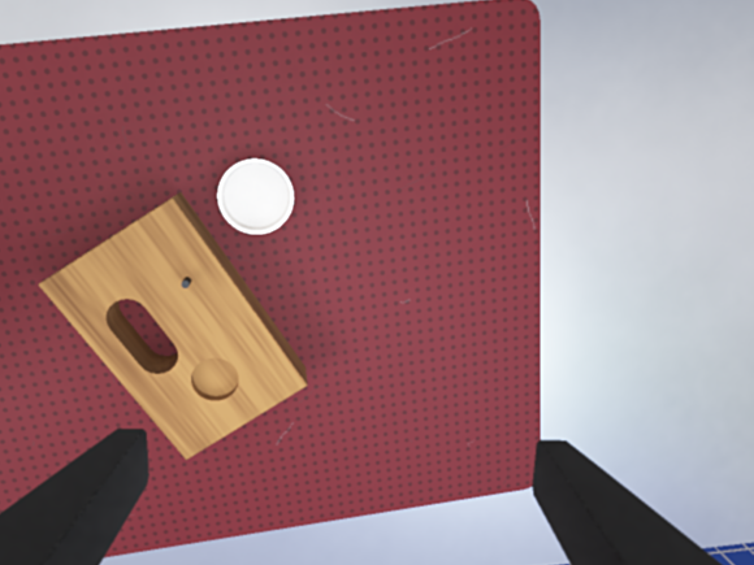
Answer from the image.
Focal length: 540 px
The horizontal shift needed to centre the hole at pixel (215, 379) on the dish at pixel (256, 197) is 12.8 cm.
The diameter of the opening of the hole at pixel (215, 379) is 3.3 cm.
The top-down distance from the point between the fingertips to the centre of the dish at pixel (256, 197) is 3.3 cm.
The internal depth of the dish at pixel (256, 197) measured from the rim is 0.8 cm.
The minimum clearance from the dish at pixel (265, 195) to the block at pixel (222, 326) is 1.7 cm.
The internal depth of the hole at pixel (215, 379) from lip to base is 0.7 cm.
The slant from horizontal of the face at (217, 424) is 0°.
